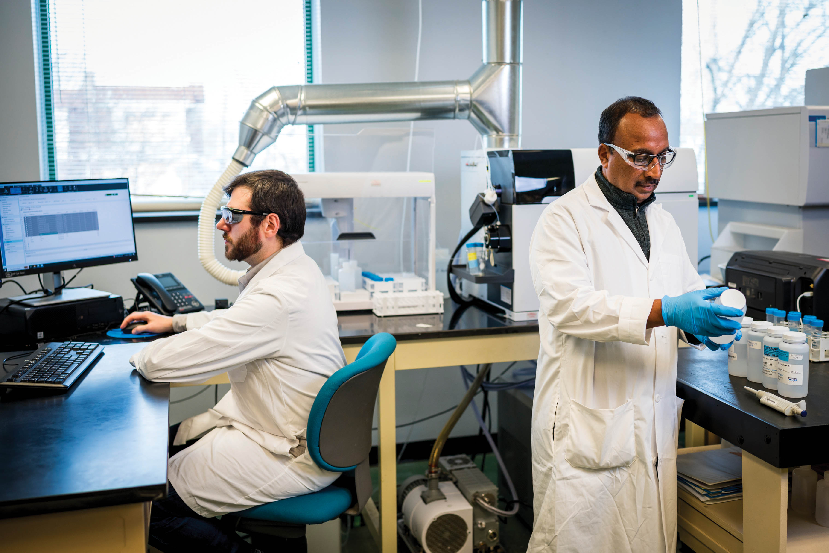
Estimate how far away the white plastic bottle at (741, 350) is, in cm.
166.7
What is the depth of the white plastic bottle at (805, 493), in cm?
161.7
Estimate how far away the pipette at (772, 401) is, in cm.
140.3
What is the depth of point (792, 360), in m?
1.460
